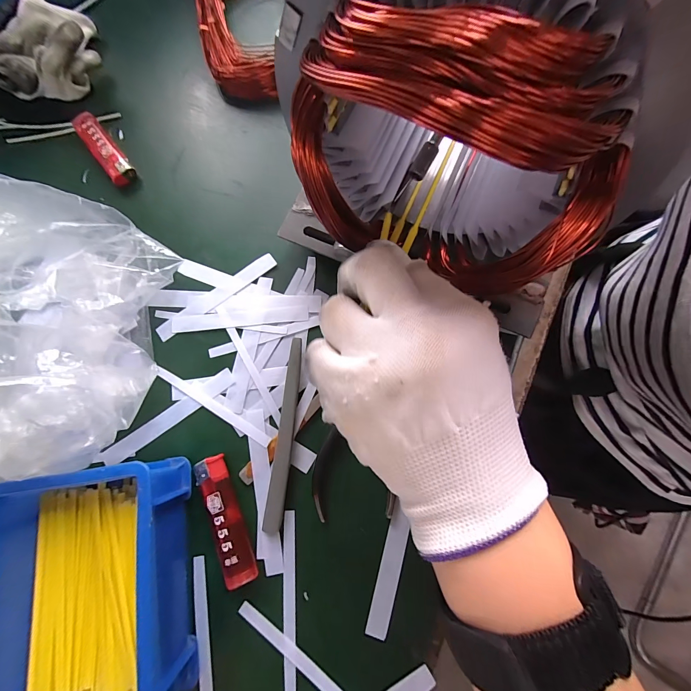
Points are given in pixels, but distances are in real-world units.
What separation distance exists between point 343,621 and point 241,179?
0.354m

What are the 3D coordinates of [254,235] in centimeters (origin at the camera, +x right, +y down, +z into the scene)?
(-7.9, -9.5, 27.7)

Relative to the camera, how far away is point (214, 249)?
27.6cm

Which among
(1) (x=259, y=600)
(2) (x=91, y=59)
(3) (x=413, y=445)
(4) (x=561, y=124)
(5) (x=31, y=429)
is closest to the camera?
(4) (x=561, y=124)

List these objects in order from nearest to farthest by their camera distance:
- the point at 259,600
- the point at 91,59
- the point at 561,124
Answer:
the point at 561,124
the point at 259,600
the point at 91,59

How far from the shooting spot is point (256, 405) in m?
0.239

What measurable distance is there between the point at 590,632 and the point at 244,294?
0.264 m

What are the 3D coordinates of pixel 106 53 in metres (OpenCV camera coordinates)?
(-0.244, -0.298, 0.327)

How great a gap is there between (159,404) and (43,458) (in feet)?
0.238

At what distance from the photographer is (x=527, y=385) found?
0.242 meters

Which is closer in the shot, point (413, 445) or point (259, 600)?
point (413, 445)

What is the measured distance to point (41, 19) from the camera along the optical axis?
0.978 feet

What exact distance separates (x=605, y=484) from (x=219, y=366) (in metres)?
0.434

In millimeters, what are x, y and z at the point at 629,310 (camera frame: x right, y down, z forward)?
(208, -26, 236)

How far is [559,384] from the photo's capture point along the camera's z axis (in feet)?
1.119

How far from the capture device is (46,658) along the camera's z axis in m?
0.186

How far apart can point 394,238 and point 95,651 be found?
300 millimetres

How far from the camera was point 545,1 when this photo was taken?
8.0 centimetres

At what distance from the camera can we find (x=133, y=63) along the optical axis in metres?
0.329

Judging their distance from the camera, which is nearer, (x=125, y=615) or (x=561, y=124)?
(x=561, y=124)

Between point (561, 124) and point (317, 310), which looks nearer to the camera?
point (561, 124)

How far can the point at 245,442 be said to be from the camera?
0.233 m

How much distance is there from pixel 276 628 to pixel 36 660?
0.444 ft
